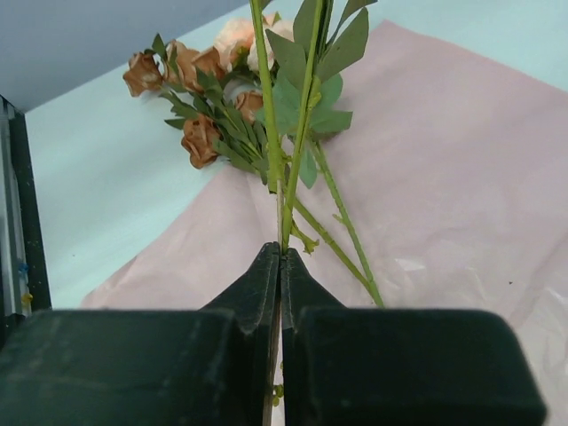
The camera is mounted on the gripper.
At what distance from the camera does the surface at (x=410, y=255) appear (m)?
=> about 0.280 meters
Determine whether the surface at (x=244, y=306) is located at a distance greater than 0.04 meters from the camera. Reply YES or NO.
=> YES
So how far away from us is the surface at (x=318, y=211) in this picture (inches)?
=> about 12.1 inches
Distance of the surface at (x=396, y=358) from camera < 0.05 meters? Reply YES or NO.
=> YES
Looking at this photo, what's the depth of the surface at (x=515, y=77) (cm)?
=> about 33.8 centimeters
